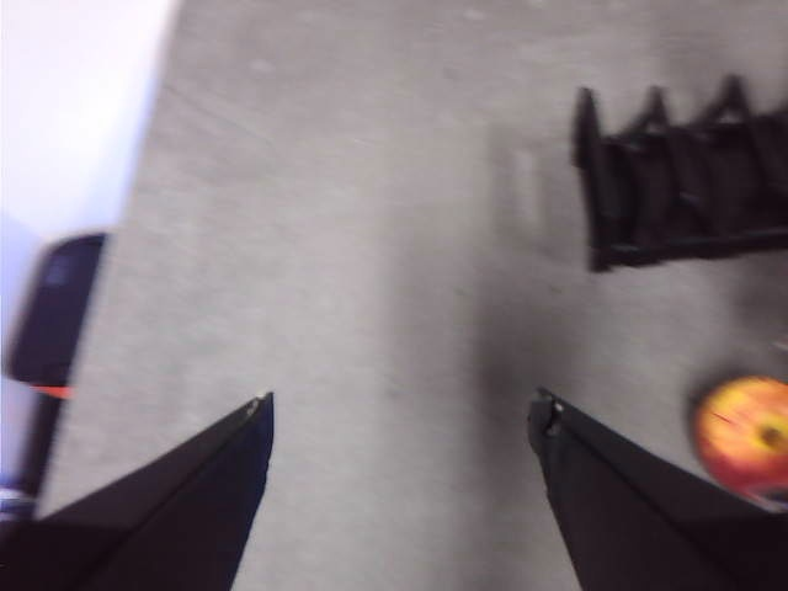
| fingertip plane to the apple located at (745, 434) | 154 mm |
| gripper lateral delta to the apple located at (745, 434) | 193 mm right |
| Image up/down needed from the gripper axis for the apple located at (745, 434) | down |
